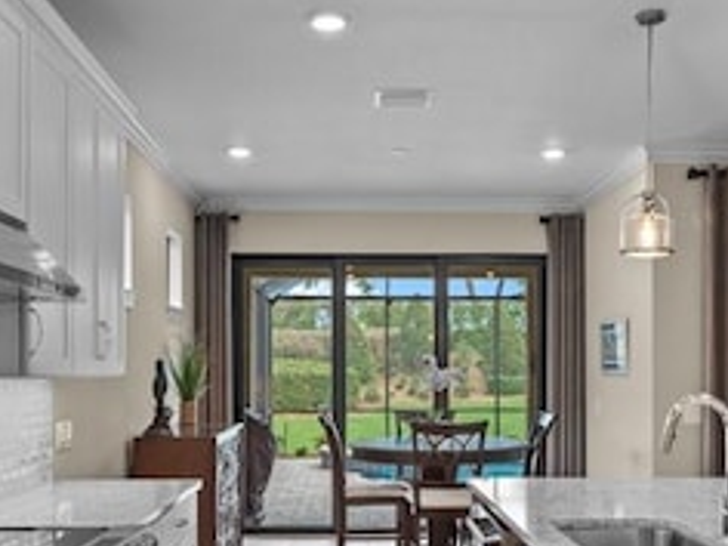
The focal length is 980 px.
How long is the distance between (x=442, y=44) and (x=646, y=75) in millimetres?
1072

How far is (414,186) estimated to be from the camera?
24.7 ft

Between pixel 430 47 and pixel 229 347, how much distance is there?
4.03 metres

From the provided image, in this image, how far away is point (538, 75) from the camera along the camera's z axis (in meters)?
4.76

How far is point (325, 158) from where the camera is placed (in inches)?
258

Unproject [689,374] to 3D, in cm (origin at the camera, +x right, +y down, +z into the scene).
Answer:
(204, 65, 604)

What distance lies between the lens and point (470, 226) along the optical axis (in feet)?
26.5

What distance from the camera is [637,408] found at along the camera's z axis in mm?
6310

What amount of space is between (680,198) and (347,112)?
7.35ft

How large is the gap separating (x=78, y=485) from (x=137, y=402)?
69.9 inches

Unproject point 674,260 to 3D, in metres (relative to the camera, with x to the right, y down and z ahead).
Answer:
(1.94, -0.06, 6.11)

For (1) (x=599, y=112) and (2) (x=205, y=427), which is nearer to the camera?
(1) (x=599, y=112)

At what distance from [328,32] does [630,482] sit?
7.34 feet

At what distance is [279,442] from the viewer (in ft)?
26.1

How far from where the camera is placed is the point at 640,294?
6.29 metres

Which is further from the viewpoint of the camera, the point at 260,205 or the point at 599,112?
the point at 260,205

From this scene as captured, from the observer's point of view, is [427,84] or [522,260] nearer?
[427,84]

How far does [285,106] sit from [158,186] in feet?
5.27

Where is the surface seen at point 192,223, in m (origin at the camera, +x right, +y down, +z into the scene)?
(-1.32, -0.36, 7.75)

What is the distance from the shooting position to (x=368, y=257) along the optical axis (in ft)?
26.4

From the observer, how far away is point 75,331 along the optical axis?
3.44 meters
